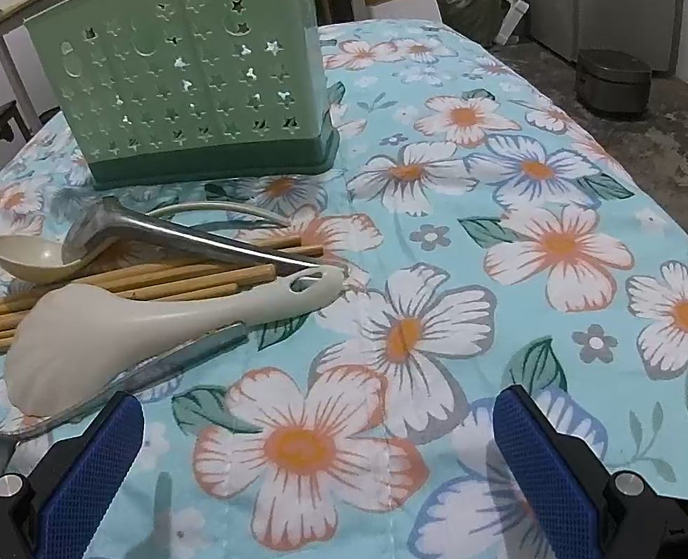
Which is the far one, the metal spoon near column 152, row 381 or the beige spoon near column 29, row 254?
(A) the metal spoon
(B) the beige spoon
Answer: B
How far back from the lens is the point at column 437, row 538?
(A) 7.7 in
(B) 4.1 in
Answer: B
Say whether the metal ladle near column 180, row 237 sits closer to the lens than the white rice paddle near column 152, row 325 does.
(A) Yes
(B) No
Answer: B
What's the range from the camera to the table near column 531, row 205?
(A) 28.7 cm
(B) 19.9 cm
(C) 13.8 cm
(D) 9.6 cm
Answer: B
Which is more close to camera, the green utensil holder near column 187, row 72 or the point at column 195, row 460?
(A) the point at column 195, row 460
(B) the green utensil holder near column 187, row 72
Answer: A
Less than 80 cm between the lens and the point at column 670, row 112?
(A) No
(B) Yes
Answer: A
